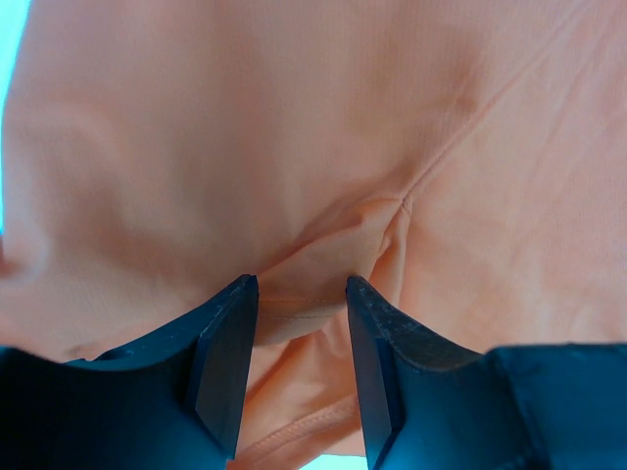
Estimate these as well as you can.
depth at point <543, 82>	141 millimeters
depth at point <314, 356>	181 millimeters
depth at point <197, 288>	151 millimeters
